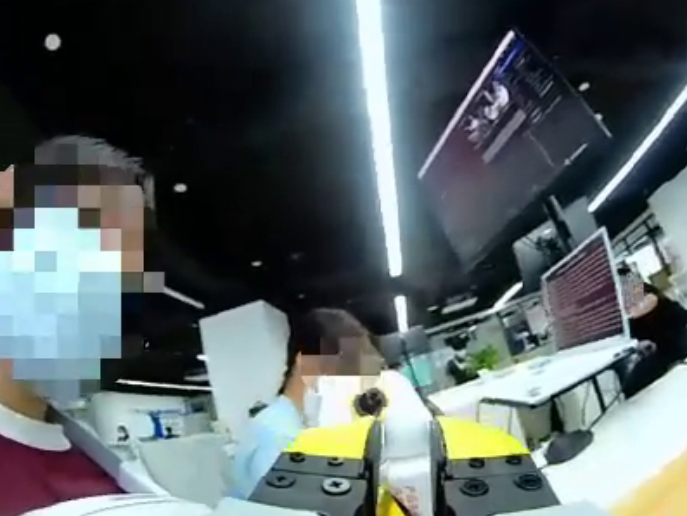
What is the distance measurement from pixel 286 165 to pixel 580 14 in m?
2.611

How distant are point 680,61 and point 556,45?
1.704m

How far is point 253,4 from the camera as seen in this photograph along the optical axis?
1.624m

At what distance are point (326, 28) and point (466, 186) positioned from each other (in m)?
1.528

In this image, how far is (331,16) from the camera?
1781 millimetres

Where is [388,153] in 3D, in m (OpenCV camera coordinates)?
(0.318, -0.774, 2.605)

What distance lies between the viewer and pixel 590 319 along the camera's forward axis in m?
0.658

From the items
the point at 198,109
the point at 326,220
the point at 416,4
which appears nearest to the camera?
the point at 416,4

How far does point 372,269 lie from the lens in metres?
4.787

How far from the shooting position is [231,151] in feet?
8.578

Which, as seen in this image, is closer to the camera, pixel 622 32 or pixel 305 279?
pixel 622 32

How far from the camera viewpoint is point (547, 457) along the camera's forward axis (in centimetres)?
44.0

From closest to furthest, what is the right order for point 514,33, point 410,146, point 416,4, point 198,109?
1. point 514,33
2. point 416,4
3. point 198,109
4. point 410,146

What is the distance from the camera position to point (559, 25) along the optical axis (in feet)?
6.312

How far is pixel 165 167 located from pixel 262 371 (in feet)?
9.494

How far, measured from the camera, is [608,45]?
6.692 ft

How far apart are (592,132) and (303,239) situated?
135.53 inches

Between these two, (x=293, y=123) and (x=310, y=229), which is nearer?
(x=293, y=123)

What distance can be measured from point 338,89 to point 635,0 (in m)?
2.484

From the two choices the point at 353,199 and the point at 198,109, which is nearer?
the point at 198,109

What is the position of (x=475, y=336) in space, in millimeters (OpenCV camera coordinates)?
(1983, 1222, 5237)

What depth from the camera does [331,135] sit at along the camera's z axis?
8.778ft

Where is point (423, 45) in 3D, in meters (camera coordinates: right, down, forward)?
(0.486, -1.440, 2.131)
